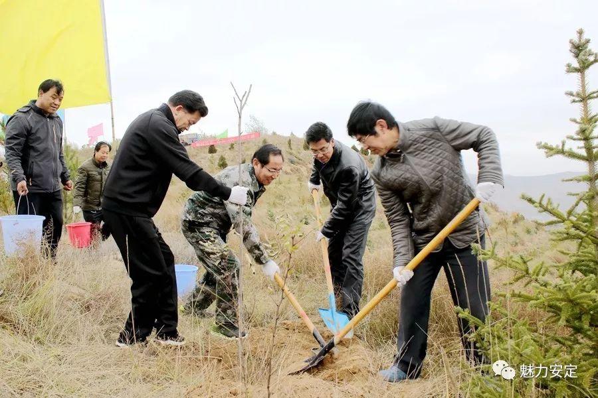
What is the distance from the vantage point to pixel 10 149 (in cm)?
429

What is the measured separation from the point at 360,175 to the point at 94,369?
2.67 metres

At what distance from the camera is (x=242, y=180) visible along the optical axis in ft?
11.2

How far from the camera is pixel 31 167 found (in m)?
4.38

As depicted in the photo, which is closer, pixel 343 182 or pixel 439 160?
pixel 439 160

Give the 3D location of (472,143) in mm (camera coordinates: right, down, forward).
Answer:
(999, -320, 2662)

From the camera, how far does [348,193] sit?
4059mm

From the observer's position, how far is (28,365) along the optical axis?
2.68 meters

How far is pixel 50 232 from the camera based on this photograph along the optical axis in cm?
455

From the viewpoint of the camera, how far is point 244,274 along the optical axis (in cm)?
515

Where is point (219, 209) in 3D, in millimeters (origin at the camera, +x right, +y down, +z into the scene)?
(-629, 87, 3656)

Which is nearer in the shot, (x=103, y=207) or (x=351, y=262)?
(x=103, y=207)

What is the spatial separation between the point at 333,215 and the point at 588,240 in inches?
88.9

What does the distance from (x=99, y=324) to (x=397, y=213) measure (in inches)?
97.6

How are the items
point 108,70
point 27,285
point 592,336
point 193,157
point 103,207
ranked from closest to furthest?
1. point 592,336
2. point 103,207
3. point 27,285
4. point 108,70
5. point 193,157

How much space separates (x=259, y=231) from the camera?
26.8ft

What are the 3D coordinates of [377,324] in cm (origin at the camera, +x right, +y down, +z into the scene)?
(64, 102, 377)

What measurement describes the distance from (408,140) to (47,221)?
12.4ft

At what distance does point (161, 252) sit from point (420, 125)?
189cm

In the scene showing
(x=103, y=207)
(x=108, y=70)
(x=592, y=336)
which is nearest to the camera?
(x=592, y=336)

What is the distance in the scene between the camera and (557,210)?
2006mm

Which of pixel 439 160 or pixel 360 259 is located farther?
pixel 360 259

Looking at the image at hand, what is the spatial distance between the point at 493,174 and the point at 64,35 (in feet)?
19.1
